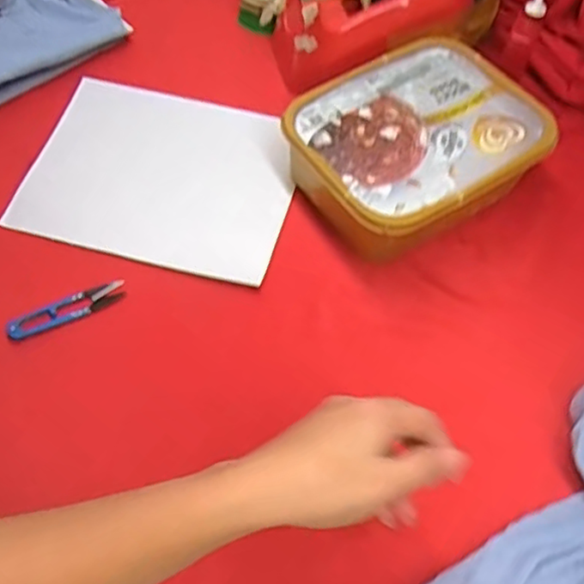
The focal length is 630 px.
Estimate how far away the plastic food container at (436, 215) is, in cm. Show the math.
Endpoints: (309, 200), (522, 89)
Real size ≈ 21.7 cm
Size in pixels = √((522 - 309)² + (200 - 89)²) = 240 px
Depth = focal length × real size / size in pixels = 630 × 21.7 / 240 = 57.0 cm
